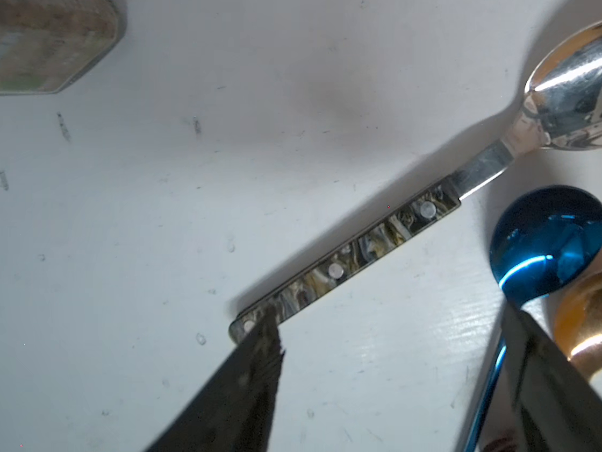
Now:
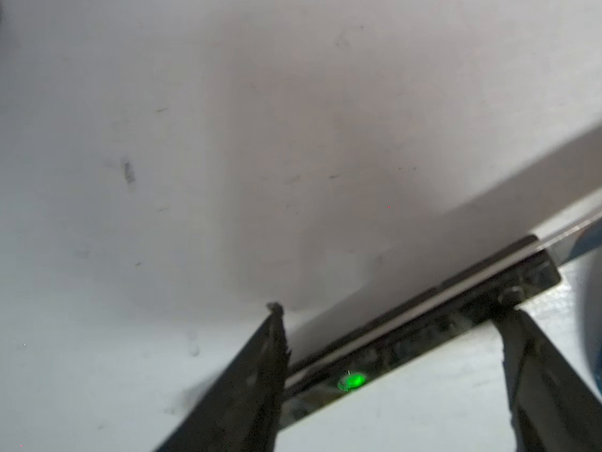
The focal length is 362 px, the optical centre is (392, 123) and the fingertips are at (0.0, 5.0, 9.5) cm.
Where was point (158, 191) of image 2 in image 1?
[214, 140]
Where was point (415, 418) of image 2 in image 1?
[377, 299]
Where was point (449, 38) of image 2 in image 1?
[397, 46]
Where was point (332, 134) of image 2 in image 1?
[325, 104]
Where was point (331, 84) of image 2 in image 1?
[326, 73]
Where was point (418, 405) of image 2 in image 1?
[378, 289]
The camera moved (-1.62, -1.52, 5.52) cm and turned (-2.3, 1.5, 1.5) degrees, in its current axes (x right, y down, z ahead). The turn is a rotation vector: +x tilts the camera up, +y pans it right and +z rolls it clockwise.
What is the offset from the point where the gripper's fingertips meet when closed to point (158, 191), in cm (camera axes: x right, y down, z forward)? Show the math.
Same point in image 1: (214, 140)
Lens distortion: small
With the camera's turn undone = (214, 140) rotated by (2.3, -1.5, -1.5) degrees = (203, 130)
Disparity in y = 130 - 191 = -61 px
Pixels from centre = 130 - 123 = 7 px
Depth = (focal length * move down - pixels from centre * move ahead) / disparity = (362 * (-1.52) - 7 * 5.52) / (-61) = (-550.24 - 38.64) / (-61) = -588.88 / (-61) = 9.7 cm
Right of the camera = (x - centre x) * depth / focal length = (158 - 392) * 9.7 / 362 = -6.3 cm
Down from the camera = (y - centre y) * depth / focal length = (191 - 123) * 9.7 / 362 = 1.8 cm
From the fingertips = (right, down, depth) - fingertips = (-6.3, 1.8, 9.7) - (0.0, 5.0, 9.5) = (-6.3, -3.2, 0.2) cm
Between the fingers? no
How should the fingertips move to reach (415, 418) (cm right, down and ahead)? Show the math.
Same point in image 1: (377, 299)
Lens distortion: small
With the camera's turn undone = (377, 299) rotated by (2.3, -1.5, -1.5) degrees = (372, 282)
Disparity in y = 282 - 418 = -136 px
Pixels from centre = 282 - 123 = 159 px
Depth = (focal length * move down - pixels from centre * move ahead) / disparity = (362 * (-1.52) - 159 * 5.52) / (-136) = (-550.24 - 877.68) / (-136) = -1427.92 / (-136) = 10.5 cm
Right of the camera: about 0.7 cm
Down from the camera: about 8.0 cm
From the fingertips = (right, down, depth) - fingertips = (0.7, 8.0, 10.5) - (0.0, 5.0, 9.5) = (0.7, 3.0, 1.0) cm
Between the fingers? no
